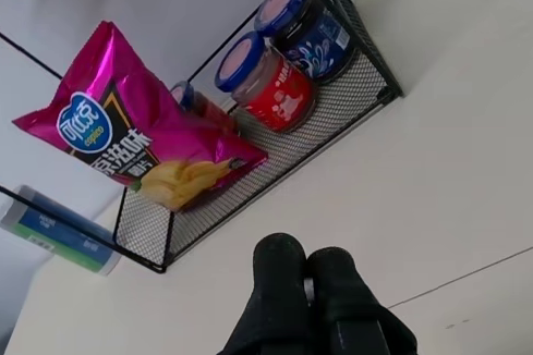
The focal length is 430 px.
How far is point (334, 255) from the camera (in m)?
0.095
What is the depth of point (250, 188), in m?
0.416
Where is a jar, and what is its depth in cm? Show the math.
Position in the image: (259, 78)
Opposite edges: (228, 51), (304, 119)
Size in pixels = √((304 − 228)² + (119 − 51)²) = 102 px
True size ≈ 9.5 cm
Distance from the camera = focal length × true size ÷ size in pixels = 430 × 9.5 ÷ 102 = 40.0 cm
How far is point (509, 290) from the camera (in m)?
0.202
